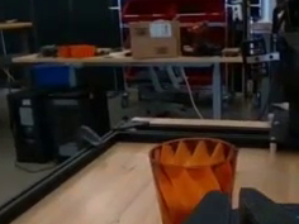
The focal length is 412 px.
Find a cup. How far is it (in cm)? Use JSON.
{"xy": [190, 176], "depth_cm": 38.3}
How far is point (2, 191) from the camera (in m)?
2.709
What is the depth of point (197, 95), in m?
4.091
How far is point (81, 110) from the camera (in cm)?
302.8
